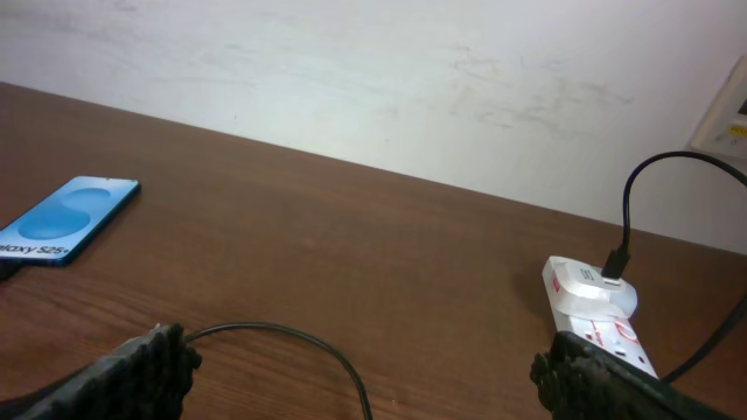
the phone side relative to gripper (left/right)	Left
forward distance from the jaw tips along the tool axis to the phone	24 cm
